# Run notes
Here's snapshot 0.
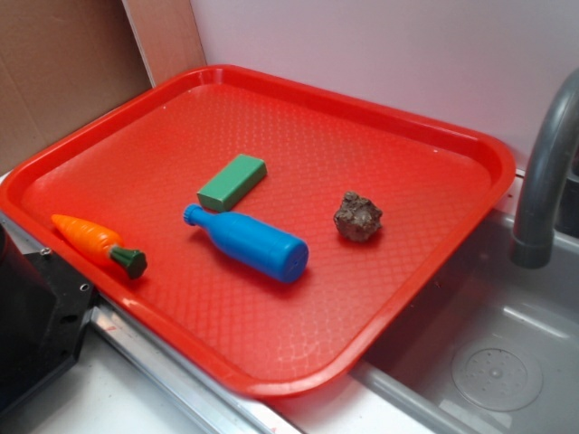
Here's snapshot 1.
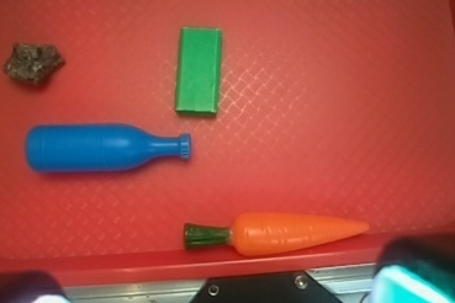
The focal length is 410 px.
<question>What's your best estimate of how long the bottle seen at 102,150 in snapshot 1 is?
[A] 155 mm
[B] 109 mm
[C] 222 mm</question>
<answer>[B] 109 mm</answer>
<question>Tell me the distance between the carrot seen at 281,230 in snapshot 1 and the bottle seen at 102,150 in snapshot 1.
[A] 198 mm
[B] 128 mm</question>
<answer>[B] 128 mm</answer>
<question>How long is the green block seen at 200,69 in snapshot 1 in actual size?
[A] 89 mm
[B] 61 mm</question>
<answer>[B] 61 mm</answer>
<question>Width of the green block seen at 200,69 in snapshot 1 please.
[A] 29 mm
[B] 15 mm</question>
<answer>[A] 29 mm</answer>
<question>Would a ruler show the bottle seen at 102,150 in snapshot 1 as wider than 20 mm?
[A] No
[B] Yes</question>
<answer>[B] Yes</answer>
